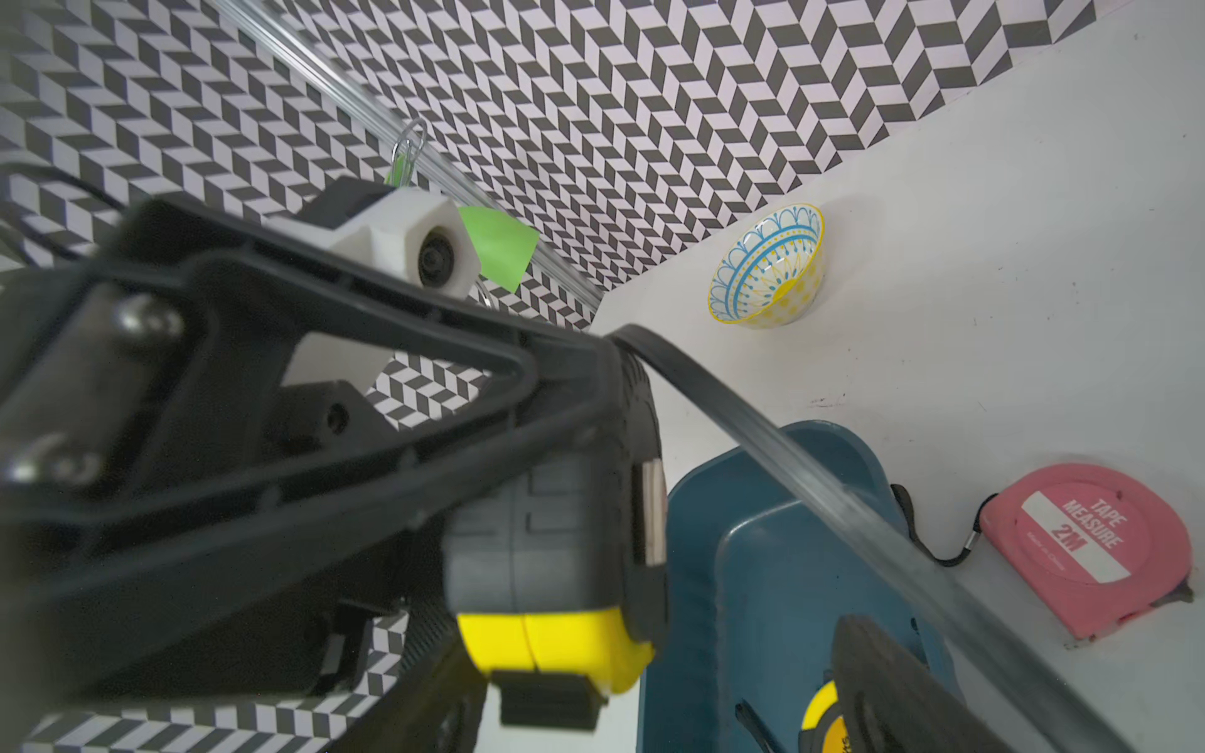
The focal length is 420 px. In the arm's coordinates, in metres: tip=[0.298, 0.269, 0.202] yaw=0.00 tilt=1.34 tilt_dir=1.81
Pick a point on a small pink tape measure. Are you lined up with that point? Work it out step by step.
Small pink tape measure: pixel (1086, 531)
Spot straight below the gripper: (931, 738)
Gap right in the image: about 0.090 m
Gap up in the image: about 0.056 m
Image right, in the arm's axes = (cos(yaw), sin(yaw)) = (cos(0.00), sin(0.00)) = (1.000, 0.000)
Image up, in the arm's axes = (-sin(yaw), cos(yaw)) = (0.000, 1.000)
Move = gap right * image right + gap up * image up = 0.090 * (1.000, 0.000) + 0.056 * (0.000, 1.000) = (0.090, 0.056) m
Target = tip + move = (0.298, 0.269) + (0.090, 0.056) = (0.388, 0.325) m
Length of the move = sqrt(0.090^2 + 0.056^2) = 0.106 m
Lined up (within 0.02 m)? 0.106 >= 0.02, so no
